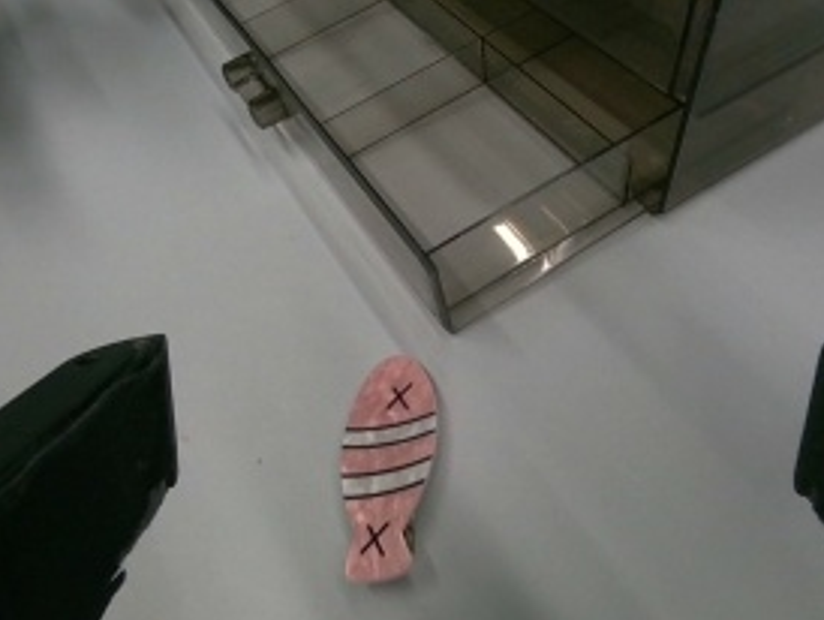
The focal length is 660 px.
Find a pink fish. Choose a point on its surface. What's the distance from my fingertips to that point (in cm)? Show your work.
Where the fingertips would meet: pixel (468, 347), depth ≈ 11.2 cm
Pink fish: pixel (389, 437), depth ≈ 15.8 cm
Ahead = object depth − fingertip depth = 15.8 − 11.2 = 4.6 cm
Right of the fingertips ≈ -1.5 cm
Down from the fingertips ≈ 2.4 cm
Distance = √(ahead² + right² + down²) = √(4.6² + (-1.5)² + 2.4²) = 5.4 cm
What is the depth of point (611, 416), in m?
0.158
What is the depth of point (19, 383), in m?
0.188
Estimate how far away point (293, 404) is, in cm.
17.2
